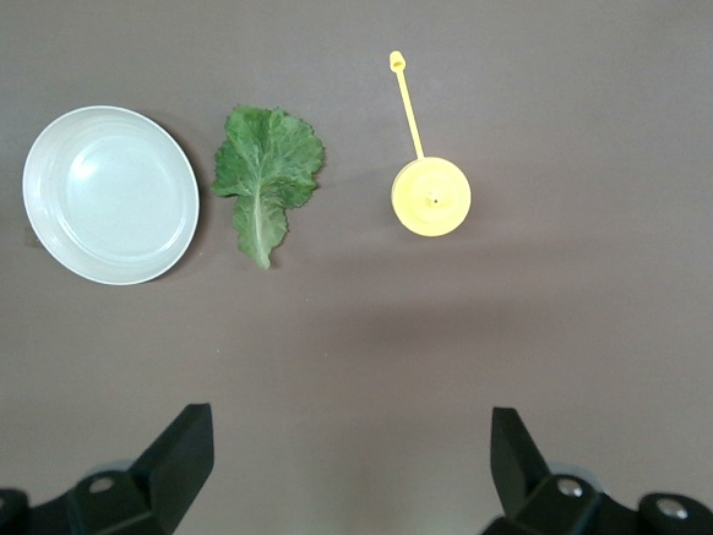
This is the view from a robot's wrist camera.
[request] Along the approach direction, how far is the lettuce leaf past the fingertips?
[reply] Depth-wise, along the approach, the lettuce leaf lies in front of the fingers by 37.1 cm.
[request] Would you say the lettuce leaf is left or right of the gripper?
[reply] To grasp the lettuce leaf, the jaws have to slide left.
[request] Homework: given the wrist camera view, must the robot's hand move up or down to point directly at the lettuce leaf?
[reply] For the fingers to point right at the lettuce leaf, the wrist-cam view says move up.
